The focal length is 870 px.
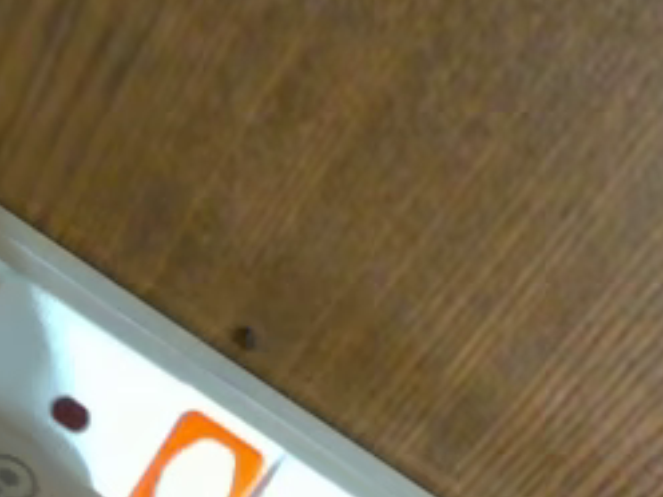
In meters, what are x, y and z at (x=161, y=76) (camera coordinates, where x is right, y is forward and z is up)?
(-0.030, 0.149, 0.030)

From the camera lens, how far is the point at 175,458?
13.9cm

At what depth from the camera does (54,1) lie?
0.147 metres

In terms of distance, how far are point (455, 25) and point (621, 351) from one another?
0.061 meters

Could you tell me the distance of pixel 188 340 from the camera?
0.506 ft

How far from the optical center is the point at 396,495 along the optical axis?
0.503 ft

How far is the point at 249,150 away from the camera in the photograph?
0.151 m

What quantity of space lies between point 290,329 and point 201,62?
50 mm

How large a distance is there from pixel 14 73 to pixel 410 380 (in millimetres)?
90

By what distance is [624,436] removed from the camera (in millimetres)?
158

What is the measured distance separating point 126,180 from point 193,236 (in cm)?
1.6

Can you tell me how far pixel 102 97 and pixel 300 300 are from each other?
0.051m

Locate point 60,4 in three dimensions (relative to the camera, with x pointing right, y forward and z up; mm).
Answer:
(-47, 147, 43)

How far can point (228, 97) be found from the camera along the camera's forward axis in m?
0.148

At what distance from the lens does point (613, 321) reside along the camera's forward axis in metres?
0.153

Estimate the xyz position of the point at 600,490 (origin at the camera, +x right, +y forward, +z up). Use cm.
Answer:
(4.6, 16.1, -4.3)

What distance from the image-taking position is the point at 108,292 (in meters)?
0.151
